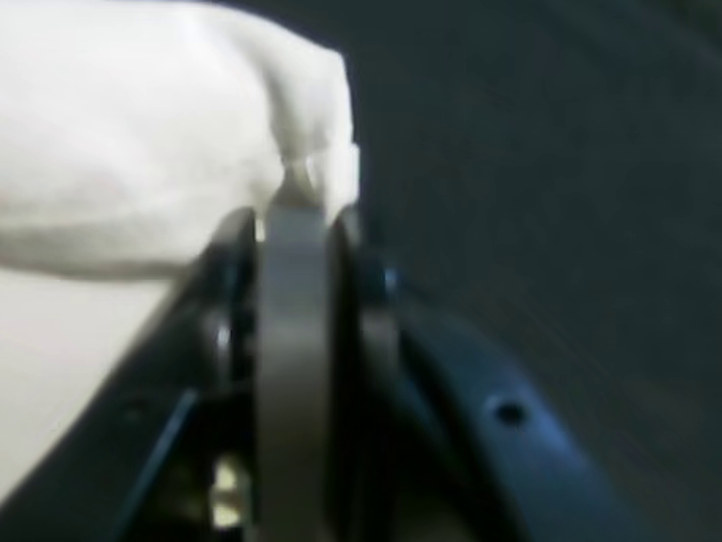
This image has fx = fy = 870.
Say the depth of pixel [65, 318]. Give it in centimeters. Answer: 14.9 cm
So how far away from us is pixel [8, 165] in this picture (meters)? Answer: 0.148 m
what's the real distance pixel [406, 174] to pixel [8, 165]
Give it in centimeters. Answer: 10.5 cm
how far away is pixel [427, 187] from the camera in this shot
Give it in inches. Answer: 8.9 in
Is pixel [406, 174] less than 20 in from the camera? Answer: Yes
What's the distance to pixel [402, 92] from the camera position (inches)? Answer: 9.0 in
